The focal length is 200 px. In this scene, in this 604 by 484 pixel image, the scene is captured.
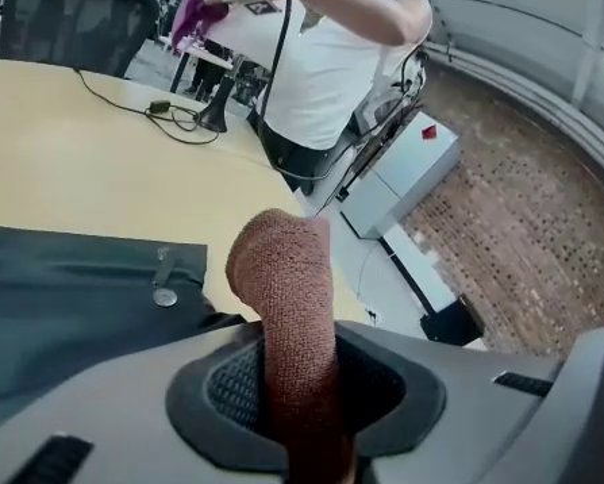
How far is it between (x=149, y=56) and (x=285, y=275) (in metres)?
5.298

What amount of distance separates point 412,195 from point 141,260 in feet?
8.018

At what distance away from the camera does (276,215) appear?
105 mm

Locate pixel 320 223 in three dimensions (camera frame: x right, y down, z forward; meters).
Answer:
(0.010, -0.009, 0.105)

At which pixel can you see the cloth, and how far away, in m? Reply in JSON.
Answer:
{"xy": [285, 284], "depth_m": 0.091}

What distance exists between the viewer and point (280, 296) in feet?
0.292

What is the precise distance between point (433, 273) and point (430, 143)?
148.2cm

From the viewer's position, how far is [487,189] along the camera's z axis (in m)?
1.776

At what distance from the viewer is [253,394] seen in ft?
0.264

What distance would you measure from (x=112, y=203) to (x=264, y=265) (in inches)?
9.23

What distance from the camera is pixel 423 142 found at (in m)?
1.785

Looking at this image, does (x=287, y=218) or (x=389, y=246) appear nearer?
(x=287, y=218)

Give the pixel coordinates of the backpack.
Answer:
(16, 312)

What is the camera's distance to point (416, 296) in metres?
2.265

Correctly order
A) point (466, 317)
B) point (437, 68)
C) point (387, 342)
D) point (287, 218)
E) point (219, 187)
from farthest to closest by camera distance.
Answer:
point (437, 68), point (466, 317), point (219, 187), point (287, 218), point (387, 342)

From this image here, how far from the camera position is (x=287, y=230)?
99mm

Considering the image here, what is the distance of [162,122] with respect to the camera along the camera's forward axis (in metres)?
0.349

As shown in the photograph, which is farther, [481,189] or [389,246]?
[389,246]

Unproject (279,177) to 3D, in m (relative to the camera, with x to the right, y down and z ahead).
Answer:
(-0.057, -0.158, 0.483)
